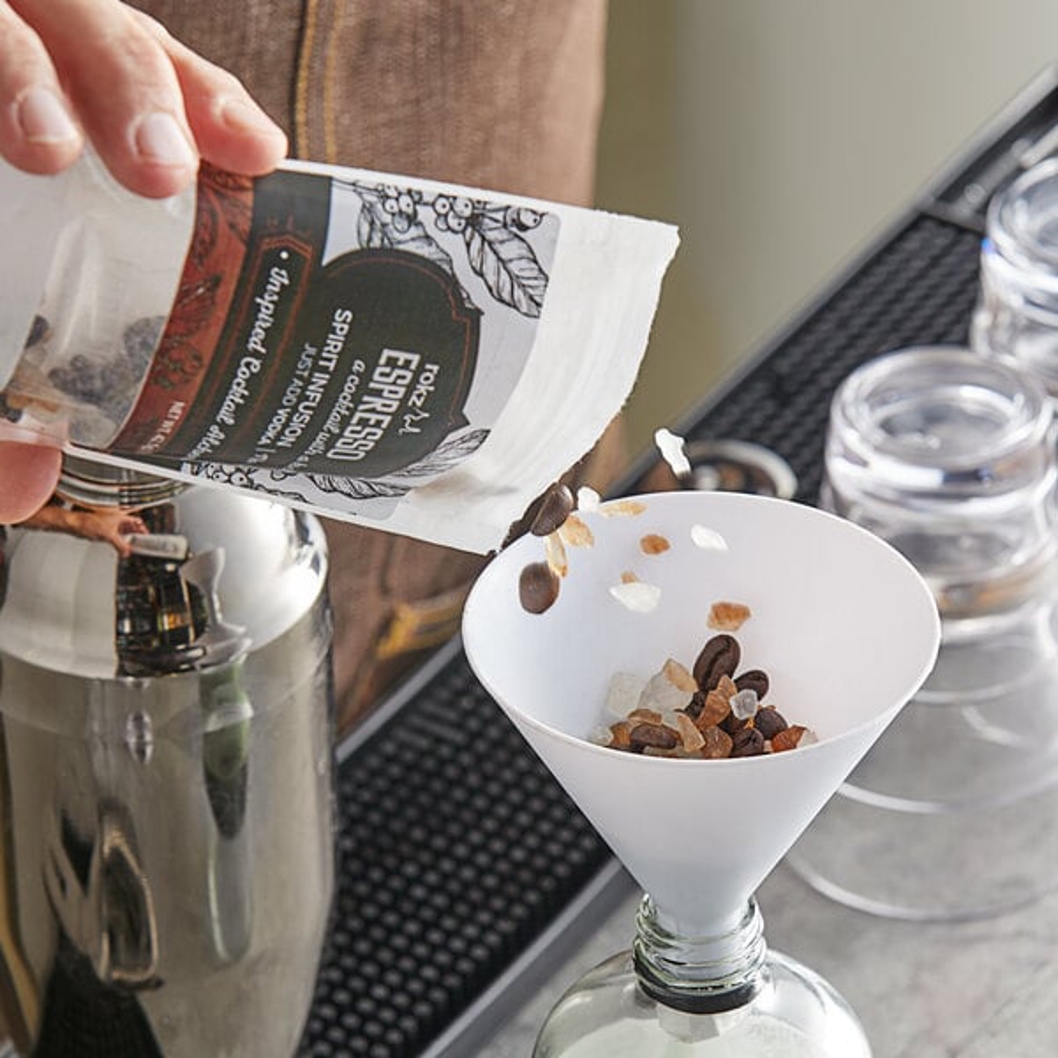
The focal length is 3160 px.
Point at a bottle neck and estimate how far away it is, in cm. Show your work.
Position in the image: (699, 961)
Endpoints: (633, 954), (762, 968)
Size in the image = √((762 − 633)² + (968 − 954)²) = 130 px
Real size ≈ 2.8 cm
Depth = focal length × real size ÷ size in the image = 3160 × 2.8 ÷ 130 = 68.1 cm
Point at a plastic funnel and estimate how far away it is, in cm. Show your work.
Position in the image: (792, 633)
Endpoints: (528, 739), (930, 598)
Size in the image = √((930 − 528)² + (739 − 598)²) = 426 px
Real size ≈ 9.1 cm
Depth = focal length × real size ÷ size in the image = 3160 × 9.1 ÷ 426 = 67.5 cm
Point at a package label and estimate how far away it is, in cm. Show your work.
Position in the image: (341, 335)
Endpoints: (108, 448), (552, 254)
Size in the image = √((552 − 108)² + (448 − 254)²) = 485 px
Real size ≈ 10.1 cm
Depth = focal length × real size ÷ size in the image = 3160 × 10.1 ÷ 485 = 65.8 cm
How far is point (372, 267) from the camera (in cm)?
65.3
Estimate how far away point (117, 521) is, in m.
0.720
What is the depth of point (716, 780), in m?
0.628
